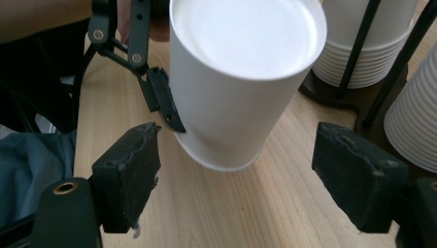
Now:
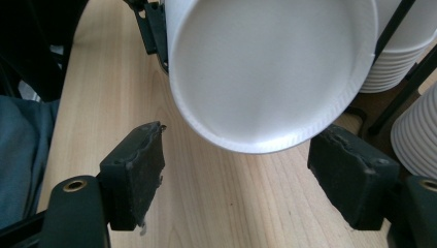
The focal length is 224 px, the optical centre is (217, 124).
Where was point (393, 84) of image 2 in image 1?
[379, 77]
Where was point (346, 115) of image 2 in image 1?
[341, 111]
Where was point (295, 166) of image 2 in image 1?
[297, 166]
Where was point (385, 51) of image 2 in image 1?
[365, 49]
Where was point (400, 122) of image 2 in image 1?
[390, 112]
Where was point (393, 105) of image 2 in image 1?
[379, 99]
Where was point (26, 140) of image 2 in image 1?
[52, 171]
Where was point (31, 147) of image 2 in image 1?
[57, 177]
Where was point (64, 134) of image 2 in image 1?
[84, 162]
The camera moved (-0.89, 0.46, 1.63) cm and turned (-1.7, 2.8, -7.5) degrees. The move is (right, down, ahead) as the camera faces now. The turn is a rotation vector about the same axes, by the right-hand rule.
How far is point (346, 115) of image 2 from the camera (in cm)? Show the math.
Same point in image 1: (341, 111)
Lens distortion: small
Corrected for the turn = (341, 111) rotated by (1.7, -2.8, 7.5) degrees = (328, 120)
Parallax in x = 328 − 346 = -18 px
Pixels from centre = 328 − 217 = 111 px
Depth = (focal length × move right − pixels from centre × move ahead) / parallax = (224 × (-0.89) − 111 × 1.63) / (-18) = (-199.36 − 180.93) / (-18) = -380.29 / (-18) = 21.1 cm
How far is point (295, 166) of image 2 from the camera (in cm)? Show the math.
Same point in image 1: (297, 166)
Lens distortion: small
Corrected for the turn = (297, 166) rotated by (1.7, -2.8, 7.5) degrees = (279, 168)
Parallax in x = 279 − 295 = -16 px
Pixels from centre = 279 − 217 = 62 px
Depth = (focal length × move right − pixels from centre × move ahead) / parallax = (224 × (-0.89) − 62 × 1.63) / (-16) = (-199.36 − 101.06) / (-16) = -300.42 / (-16) = 18.8 cm
